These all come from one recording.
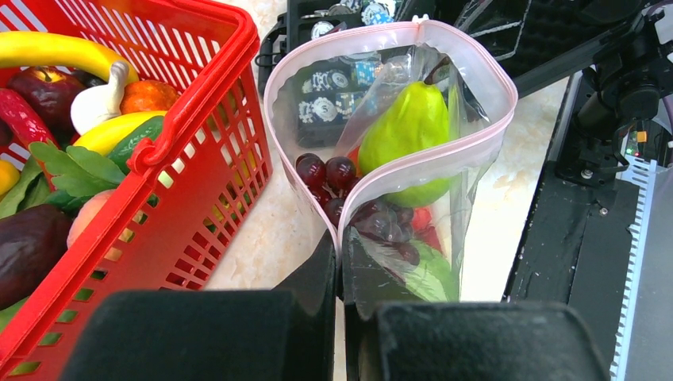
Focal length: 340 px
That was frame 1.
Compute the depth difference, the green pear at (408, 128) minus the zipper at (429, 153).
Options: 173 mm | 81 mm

81 mm

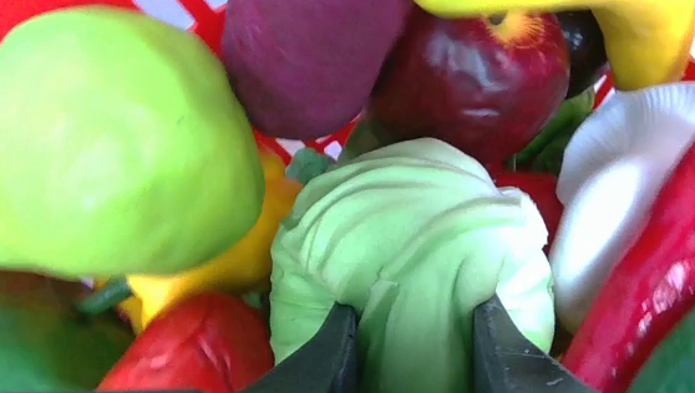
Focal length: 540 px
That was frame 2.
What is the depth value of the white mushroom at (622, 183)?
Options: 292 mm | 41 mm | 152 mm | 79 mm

152 mm

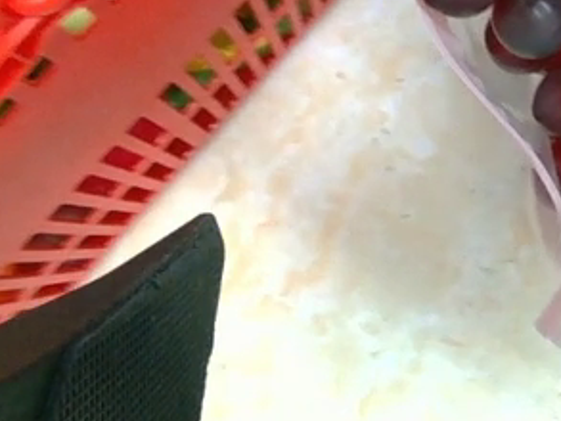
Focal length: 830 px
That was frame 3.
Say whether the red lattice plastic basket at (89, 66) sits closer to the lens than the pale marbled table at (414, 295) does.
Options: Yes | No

Yes

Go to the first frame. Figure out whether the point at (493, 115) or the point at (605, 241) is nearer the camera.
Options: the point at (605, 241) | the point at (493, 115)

the point at (493, 115)

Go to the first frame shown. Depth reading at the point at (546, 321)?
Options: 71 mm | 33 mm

33 mm

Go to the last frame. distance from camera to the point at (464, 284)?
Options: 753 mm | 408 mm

408 mm

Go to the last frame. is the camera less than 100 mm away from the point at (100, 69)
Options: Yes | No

No

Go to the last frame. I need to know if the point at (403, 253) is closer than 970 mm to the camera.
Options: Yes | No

Yes

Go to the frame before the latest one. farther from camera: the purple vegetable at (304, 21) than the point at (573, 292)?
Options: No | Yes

No

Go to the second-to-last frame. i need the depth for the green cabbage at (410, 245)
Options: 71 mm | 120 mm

120 mm

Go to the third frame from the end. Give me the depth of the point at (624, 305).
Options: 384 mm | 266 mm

384 mm

